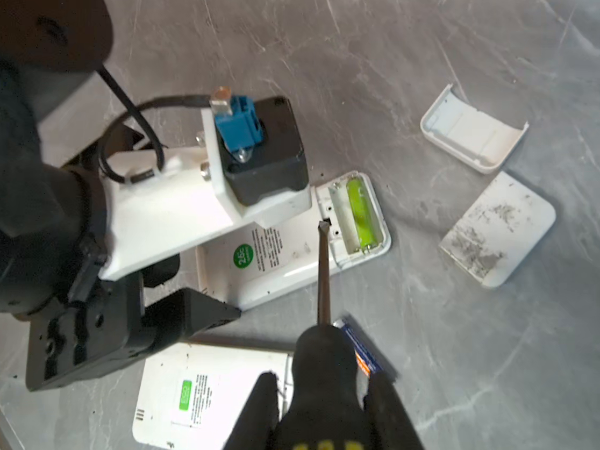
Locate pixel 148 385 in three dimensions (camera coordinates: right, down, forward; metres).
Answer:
(-0.096, 0.094, 0.249)

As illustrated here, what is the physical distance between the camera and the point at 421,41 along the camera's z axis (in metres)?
0.25

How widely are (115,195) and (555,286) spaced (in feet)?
0.72

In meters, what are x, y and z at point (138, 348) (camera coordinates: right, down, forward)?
(-0.067, 0.047, 0.162)

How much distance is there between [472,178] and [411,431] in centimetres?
17.4

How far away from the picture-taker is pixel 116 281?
0.528ft

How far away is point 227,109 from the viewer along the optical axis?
123 millimetres

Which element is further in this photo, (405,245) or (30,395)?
(30,395)

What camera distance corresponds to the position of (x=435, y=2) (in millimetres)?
254

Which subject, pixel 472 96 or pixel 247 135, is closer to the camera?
pixel 247 135

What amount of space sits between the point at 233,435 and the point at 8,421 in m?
0.34

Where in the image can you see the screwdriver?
(324, 362)

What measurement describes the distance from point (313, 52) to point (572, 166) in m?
0.20

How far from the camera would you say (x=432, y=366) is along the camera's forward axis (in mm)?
200

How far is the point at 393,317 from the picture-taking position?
0.21 m

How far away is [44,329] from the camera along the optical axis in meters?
0.17

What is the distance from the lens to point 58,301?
15.8 centimetres

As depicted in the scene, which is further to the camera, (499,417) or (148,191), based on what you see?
(499,417)
